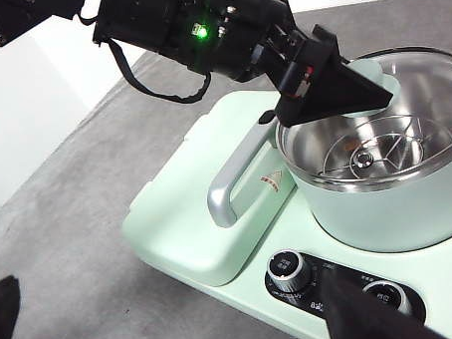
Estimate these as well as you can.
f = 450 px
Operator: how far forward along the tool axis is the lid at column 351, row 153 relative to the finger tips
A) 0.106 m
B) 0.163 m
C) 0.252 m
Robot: C) 0.252 m
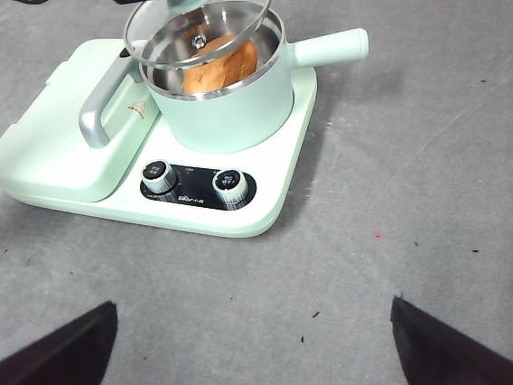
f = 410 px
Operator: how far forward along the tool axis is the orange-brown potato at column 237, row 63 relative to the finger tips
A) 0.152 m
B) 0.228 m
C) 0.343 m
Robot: C) 0.343 m
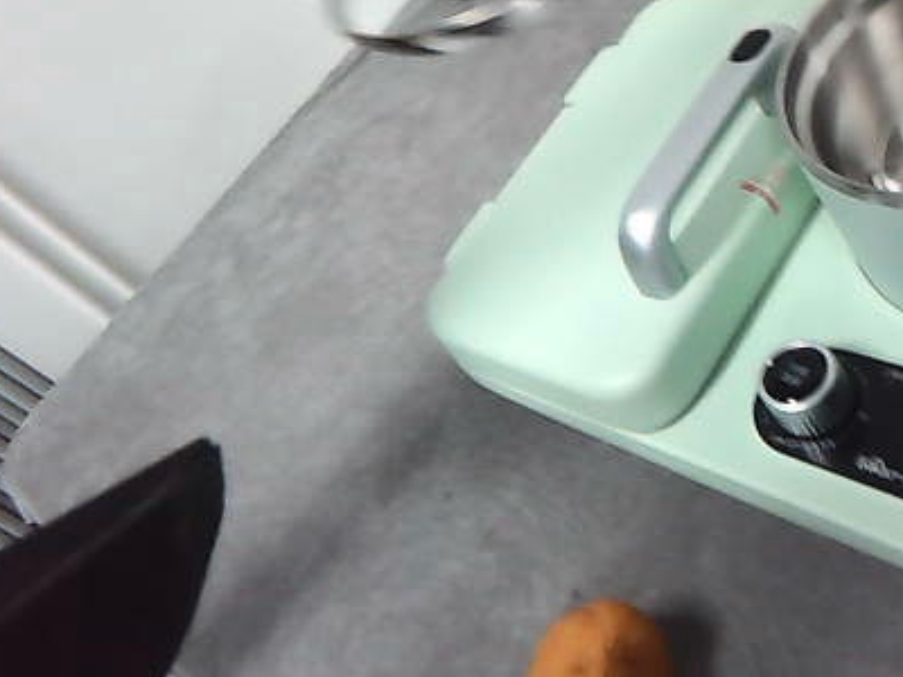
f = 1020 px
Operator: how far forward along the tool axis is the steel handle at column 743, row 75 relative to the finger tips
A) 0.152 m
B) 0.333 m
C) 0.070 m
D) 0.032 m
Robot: B) 0.333 m
